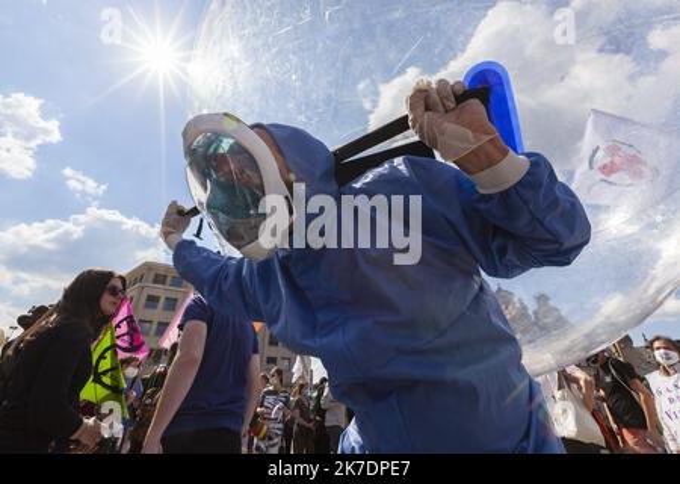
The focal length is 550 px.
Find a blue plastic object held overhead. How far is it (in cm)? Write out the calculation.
Pixel: (499, 100)
Edges: (482, 62), (522, 152)
Span in pixels = sqrt((522 - 482)**2 + (152 - 62)**2) = 98 px
Real span ~ 17.4 cm
Distance = focal length * real span / span in pixels = 550 * 17.4 / 98 = 97.7 cm
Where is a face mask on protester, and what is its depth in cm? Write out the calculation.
Pixel: (236, 183)
Edges: (203, 115), (271, 254)
Span in pixels = sqrt((271 - 203)**2 + (254 - 115)**2) = 155 px
Real span ~ 30.9 cm
Distance = focal length * real span / span in pixels = 550 * 30.9 / 155 = 109.6 cm
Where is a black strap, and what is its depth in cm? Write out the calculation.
Pixel: (384, 135)
Edges: (336, 170), (490, 93)
Span in pixels = sqrt((490 - 336)**2 + (170 - 93)**2) = 172 px
Real span ~ 35.5 cm
Distance = focal length * real span / span in pixels = 550 * 35.5 / 172 = 113.5 cm
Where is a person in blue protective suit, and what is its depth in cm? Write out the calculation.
Pixel: (389, 309)
Edges: (186, 127), (561, 445)
Span in pixels = sqrt((561 - 186)**2 + (445 - 127)**2) = 492 px
Real span ~ 87.0 cm
Distance = focal length * real span / span in pixels = 550 * 87.0 / 492 = 97.3 cm
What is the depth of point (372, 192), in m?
1.035
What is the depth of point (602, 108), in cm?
103.8
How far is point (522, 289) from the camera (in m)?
1.103
